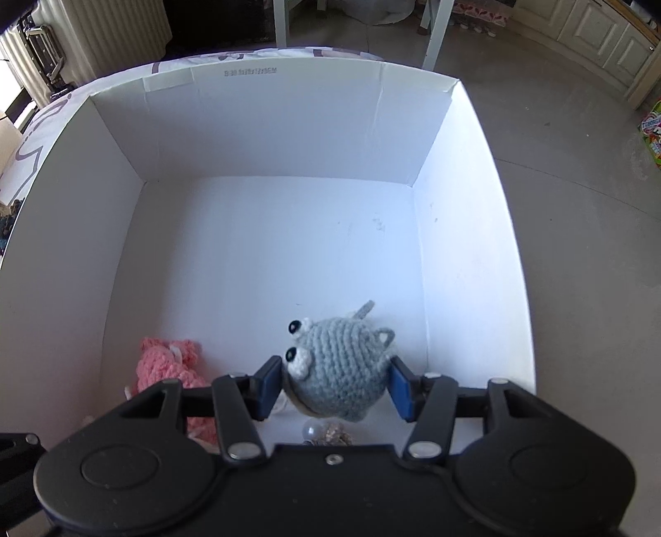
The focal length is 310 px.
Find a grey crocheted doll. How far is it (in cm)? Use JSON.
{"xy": [336, 368], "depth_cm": 11.5}
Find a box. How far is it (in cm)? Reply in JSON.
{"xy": [212, 200], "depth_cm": 23.9}
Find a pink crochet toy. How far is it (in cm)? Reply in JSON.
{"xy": [164, 358], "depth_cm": 15.7}
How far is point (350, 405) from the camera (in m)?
0.116
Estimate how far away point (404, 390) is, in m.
0.100
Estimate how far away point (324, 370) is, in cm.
11.6
